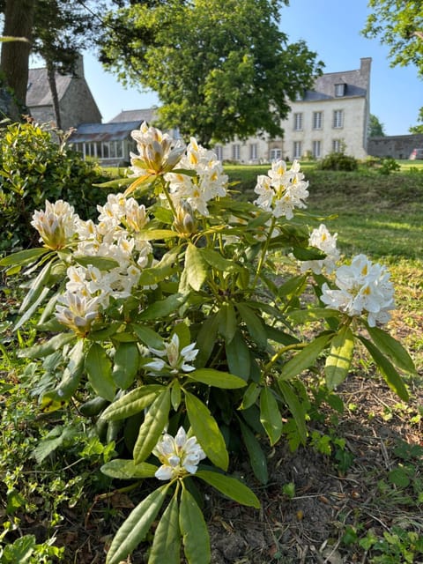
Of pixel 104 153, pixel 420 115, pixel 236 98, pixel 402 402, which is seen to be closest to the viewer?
pixel 402 402

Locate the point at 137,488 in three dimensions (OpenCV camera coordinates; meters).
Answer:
(-0.22, 0.62, 1.29)

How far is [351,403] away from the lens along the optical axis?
182cm

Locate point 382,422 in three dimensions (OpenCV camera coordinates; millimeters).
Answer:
(678, 559, 1702)

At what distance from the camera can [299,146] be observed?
3334 centimetres

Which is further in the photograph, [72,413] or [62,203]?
[72,413]

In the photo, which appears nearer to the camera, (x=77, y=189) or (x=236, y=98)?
(x=77, y=189)

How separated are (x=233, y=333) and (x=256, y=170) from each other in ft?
44.6

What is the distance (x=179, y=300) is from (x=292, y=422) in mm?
627

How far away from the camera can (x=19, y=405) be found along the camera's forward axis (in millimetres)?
1449

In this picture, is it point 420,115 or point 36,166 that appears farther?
point 420,115

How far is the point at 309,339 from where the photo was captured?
234cm

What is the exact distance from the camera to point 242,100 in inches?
611

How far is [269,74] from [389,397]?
52.9 ft

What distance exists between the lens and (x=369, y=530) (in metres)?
1.22

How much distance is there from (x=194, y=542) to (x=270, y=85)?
17.1 m

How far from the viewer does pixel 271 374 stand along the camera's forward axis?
1408mm

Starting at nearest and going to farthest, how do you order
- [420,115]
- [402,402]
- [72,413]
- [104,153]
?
[72,413], [402,402], [420,115], [104,153]

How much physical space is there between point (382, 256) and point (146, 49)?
310 inches

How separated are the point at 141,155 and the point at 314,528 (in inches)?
45.1

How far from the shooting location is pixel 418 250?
4473 mm

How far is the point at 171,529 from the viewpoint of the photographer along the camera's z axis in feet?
2.91

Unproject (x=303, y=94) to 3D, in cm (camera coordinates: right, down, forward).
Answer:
(355, -722, 1650)
